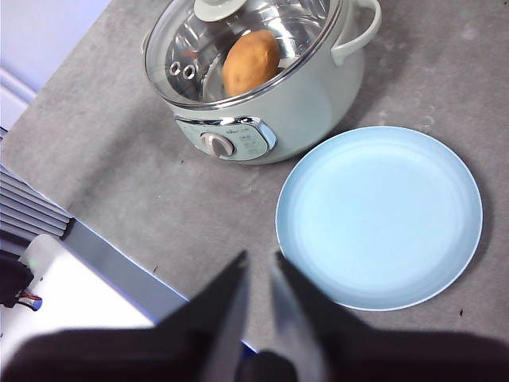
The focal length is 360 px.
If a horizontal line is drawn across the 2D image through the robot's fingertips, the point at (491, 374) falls below it.
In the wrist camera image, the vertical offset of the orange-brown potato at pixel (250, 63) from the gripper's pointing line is 2 inches up.
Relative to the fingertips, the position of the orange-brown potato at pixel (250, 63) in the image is higher.
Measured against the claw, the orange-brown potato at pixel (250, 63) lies left.
